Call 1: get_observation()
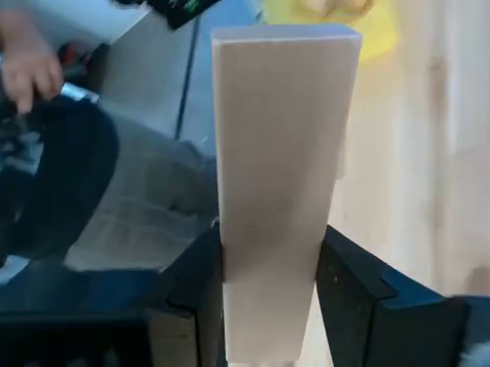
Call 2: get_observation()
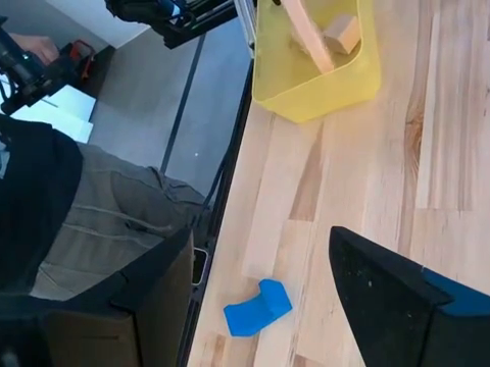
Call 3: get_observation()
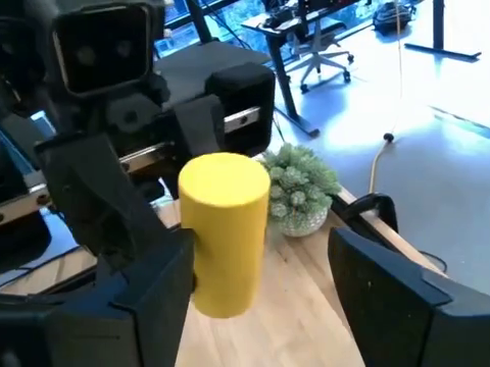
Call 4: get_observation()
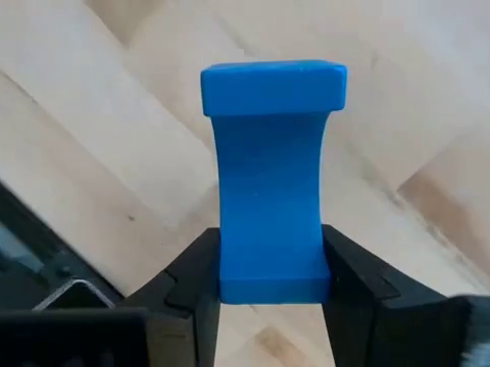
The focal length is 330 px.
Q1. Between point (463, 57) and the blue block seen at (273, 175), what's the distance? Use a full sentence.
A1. From point (463, 57) to the blue block seen at (273, 175) it is 92 millimeters.

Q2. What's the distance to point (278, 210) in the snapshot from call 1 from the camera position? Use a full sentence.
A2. The camera is separated from point (278, 210) in the snapshot from call 1 by 85 millimeters.

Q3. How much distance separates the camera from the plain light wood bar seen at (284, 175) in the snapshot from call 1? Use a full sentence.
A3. The plain light wood bar seen at (284, 175) in the snapshot from call 1 is at a depth of 80 millimeters.

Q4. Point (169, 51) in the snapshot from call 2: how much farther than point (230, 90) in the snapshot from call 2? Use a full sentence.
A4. Compared with point (230, 90) in the snapshot from call 2, point (169, 51) in the snapshot from call 2 is farther from the lens by 814 millimeters.

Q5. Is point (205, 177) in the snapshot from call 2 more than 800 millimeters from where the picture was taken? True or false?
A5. True

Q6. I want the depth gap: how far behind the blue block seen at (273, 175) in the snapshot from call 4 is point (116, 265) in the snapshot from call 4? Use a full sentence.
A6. Along the depth axis, point (116, 265) in the snapshot from call 4 lies beyond the blue block seen at (273, 175) in the snapshot from call 4 by 84 millimeters.

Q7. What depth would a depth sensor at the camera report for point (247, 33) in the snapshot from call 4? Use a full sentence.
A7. The picture puts point (247, 33) in the snapshot from call 4 at a depth of 135 millimeters.

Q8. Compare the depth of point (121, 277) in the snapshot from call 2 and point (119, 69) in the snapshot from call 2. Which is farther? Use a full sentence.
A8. From the camera's viewpoint, the farther of point (121, 277) in the snapshot from call 2 and point (119, 69) in the snapshot from call 2 is point (119, 69) in the snapshot from call 2.

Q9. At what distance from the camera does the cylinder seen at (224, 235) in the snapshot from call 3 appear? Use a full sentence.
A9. The camera's distance to the cylinder seen at (224, 235) in the snapshot from call 3 comes out to 108 millimeters.

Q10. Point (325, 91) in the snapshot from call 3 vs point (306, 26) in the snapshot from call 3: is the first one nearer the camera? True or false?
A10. False

